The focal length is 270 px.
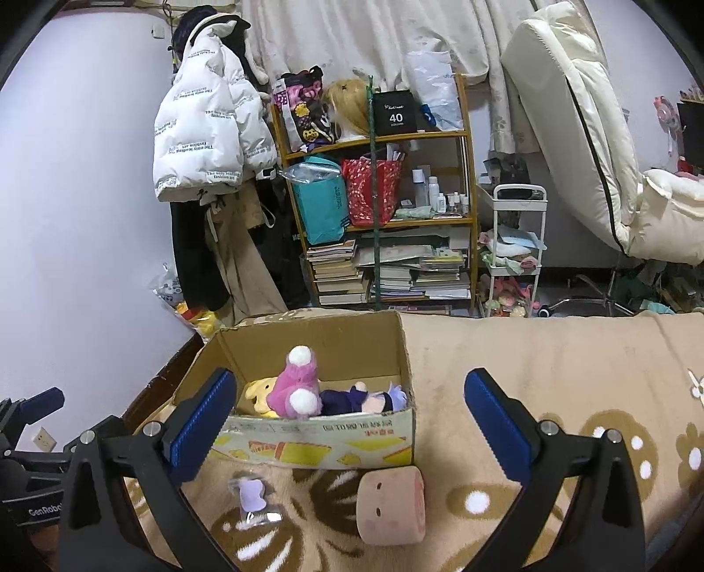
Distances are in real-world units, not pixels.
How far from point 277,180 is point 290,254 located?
34.8 cm

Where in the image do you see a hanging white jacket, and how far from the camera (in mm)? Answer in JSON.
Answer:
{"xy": [207, 145], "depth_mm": 620}

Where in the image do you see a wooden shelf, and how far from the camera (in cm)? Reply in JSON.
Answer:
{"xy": [427, 221], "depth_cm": 94.4}

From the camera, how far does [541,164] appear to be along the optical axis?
0.865 meters

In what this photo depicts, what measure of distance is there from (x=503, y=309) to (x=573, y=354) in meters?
0.691

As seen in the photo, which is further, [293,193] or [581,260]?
[581,260]

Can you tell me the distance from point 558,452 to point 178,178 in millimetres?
825

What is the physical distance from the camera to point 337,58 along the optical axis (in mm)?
827

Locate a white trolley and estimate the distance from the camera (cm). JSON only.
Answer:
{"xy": [515, 247], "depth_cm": 80.2}

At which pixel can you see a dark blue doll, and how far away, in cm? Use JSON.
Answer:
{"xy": [352, 398], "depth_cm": 24.1}

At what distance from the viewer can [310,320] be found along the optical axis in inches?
12.78

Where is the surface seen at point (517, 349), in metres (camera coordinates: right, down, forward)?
(0.260, 0.089, 0.359)

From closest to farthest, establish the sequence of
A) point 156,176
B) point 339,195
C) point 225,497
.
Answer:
point 225,497 < point 156,176 < point 339,195

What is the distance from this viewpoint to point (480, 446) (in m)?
0.245

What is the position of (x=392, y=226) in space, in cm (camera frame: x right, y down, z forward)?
(15.5, -24.2, 98.0)

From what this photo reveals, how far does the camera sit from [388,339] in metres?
0.330

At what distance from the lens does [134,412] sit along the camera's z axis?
79.8cm

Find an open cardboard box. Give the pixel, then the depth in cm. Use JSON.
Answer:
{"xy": [330, 440], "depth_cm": 21.3}

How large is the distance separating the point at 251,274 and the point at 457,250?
0.854 m

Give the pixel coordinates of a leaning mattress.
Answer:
(572, 110)

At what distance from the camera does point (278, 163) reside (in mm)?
895

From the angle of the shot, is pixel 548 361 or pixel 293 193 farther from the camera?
pixel 293 193

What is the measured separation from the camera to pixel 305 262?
1.124m
